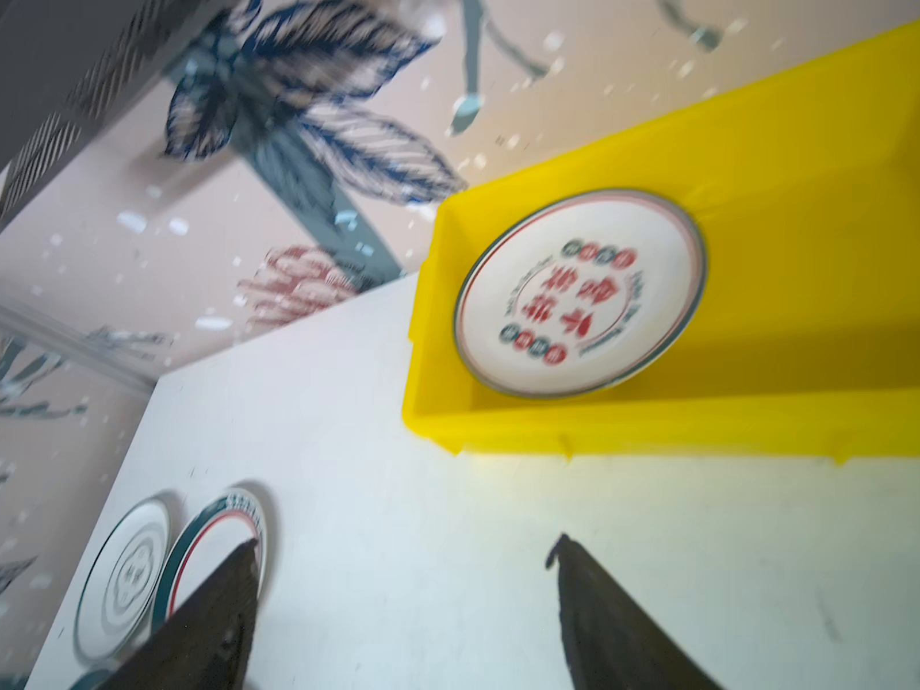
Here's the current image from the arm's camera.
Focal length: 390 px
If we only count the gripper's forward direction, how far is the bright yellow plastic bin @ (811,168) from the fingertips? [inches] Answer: About 10.7 inches.
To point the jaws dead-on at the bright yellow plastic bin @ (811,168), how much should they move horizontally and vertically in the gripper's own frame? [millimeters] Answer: Go 328 millimeters right and 62 millimeters up.
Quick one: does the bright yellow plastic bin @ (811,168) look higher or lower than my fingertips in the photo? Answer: The bright yellow plastic bin @ (811,168) is higher in the photo.
